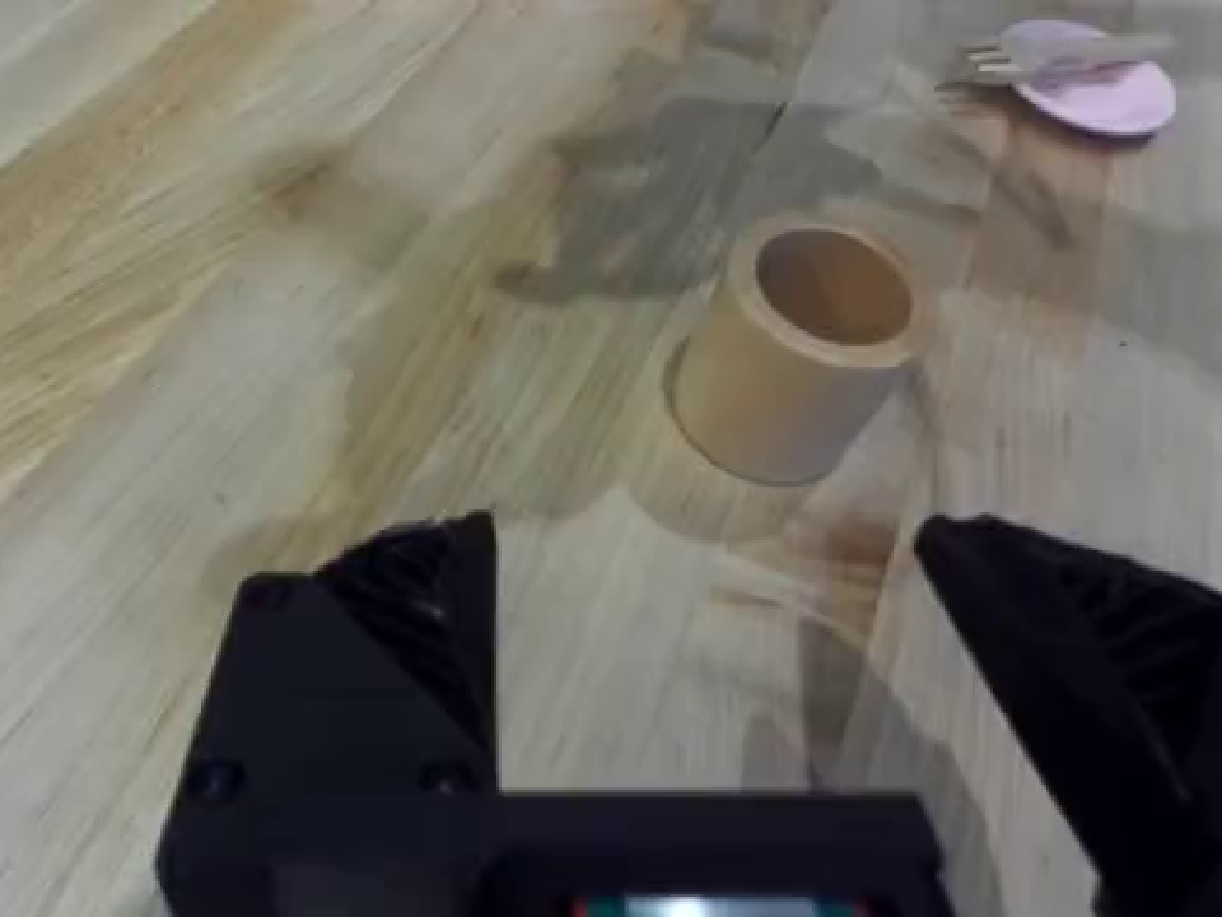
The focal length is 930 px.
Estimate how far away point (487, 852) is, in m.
0.078
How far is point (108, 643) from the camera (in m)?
0.236
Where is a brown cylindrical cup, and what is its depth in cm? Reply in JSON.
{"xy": [798, 352], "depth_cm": 24.2}
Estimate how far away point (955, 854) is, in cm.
23.0
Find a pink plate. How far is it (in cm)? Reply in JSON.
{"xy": [1113, 103], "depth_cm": 41.2}
